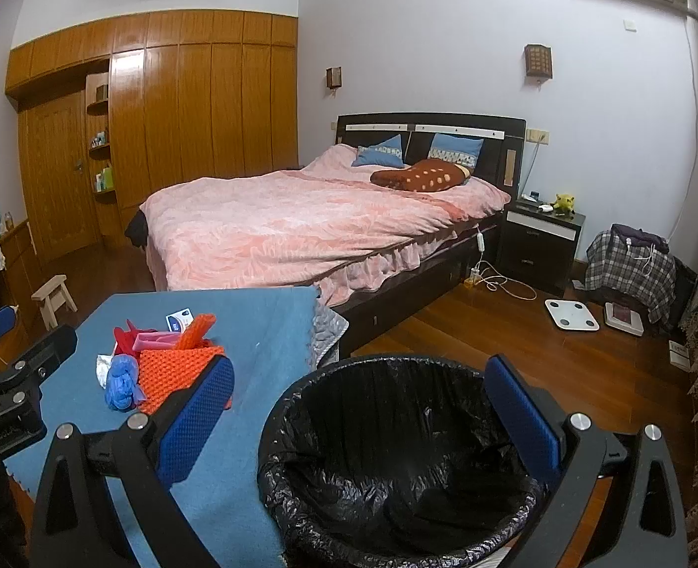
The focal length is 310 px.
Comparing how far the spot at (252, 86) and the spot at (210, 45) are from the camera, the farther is the spot at (252, 86).
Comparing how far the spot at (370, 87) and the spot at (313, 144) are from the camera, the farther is the spot at (313, 144).
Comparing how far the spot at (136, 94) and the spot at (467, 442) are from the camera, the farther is the spot at (136, 94).
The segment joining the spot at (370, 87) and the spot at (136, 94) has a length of 2.38 meters.
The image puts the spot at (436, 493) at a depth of 0.37 meters.
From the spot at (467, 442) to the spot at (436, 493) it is 0.10 meters.
